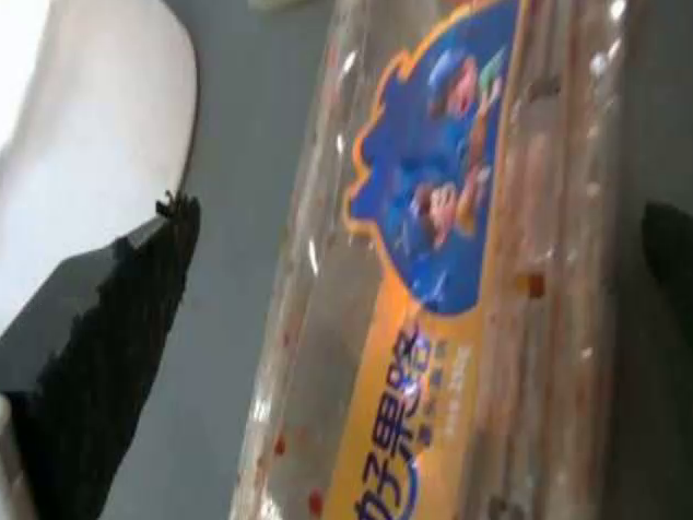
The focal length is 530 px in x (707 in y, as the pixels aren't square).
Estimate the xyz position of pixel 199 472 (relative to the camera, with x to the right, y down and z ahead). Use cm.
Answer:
(-5.7, 6.2, 21.4)

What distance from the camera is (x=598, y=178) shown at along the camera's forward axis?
0.104m

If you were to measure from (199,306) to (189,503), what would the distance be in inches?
2.43

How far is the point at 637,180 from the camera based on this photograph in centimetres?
12.8

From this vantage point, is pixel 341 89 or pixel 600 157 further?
pixel 341 89

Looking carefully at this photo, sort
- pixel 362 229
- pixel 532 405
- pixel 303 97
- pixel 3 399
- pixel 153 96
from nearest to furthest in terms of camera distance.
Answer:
pixel 3 399
pixel 532 405
pixel 362 229
pixel 303 97
pixel 153 96

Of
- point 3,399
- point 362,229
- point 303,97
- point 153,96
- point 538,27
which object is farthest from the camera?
point 153,96

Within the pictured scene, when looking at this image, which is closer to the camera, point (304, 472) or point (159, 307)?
point (159, 307)

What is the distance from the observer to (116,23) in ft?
0.881

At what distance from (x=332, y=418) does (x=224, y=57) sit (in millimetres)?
200

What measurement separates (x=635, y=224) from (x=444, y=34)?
6.2 centimetres

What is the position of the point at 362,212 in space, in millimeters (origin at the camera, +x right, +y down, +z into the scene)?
(5, -10, 146)

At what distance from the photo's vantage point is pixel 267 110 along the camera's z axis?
24.5 cm

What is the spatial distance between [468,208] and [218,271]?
0.142 metres

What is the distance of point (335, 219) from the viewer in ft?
0.501

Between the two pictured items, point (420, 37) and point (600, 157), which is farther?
point (420, 37)

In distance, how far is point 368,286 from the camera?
13.7 centimetres

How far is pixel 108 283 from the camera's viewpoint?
9.0 centimetres

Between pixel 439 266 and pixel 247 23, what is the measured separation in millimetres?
199

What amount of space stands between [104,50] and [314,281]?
0.173m

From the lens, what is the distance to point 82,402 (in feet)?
0.266

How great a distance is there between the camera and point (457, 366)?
0.372ft

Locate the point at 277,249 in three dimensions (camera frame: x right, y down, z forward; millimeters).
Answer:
(-27, -3, 214)
